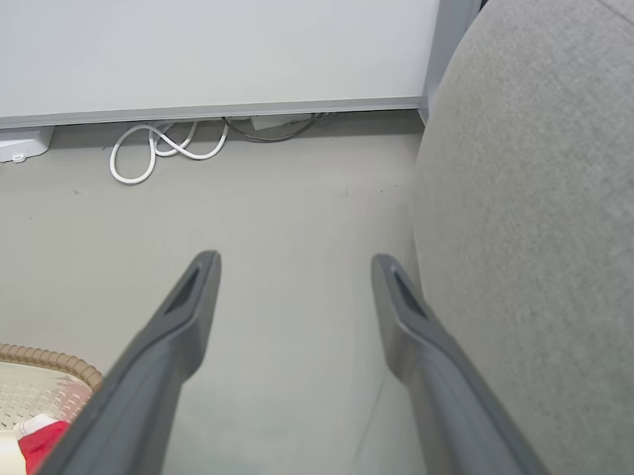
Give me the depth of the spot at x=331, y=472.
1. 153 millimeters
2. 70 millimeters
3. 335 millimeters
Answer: 3.
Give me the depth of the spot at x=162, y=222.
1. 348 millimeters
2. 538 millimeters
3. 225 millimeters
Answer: 2.
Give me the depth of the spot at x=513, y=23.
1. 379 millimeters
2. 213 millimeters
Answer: 2.
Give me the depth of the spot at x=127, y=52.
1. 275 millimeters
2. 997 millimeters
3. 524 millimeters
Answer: 3.
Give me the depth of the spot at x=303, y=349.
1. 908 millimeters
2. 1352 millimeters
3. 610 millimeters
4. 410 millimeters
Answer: 4.
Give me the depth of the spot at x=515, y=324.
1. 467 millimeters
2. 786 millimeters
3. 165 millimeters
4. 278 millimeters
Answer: 3.
